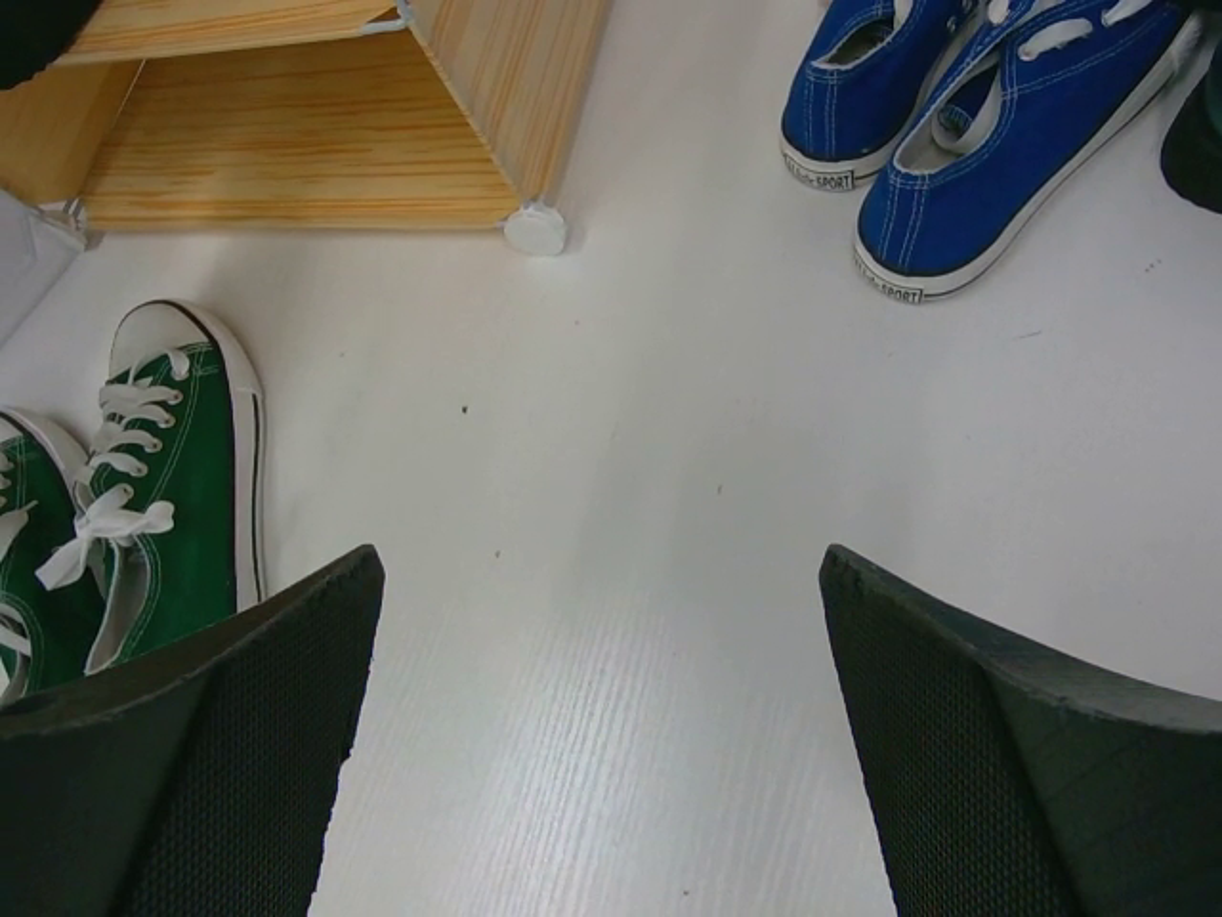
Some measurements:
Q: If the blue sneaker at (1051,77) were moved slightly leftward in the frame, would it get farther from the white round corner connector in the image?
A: no
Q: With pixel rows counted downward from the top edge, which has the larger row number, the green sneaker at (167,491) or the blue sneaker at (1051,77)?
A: the green sneaker
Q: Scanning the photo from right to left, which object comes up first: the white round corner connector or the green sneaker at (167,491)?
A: the white round corner connector
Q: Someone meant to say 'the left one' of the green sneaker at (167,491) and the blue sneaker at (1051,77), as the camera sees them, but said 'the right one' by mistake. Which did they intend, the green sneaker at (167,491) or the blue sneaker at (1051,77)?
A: the green sneaker
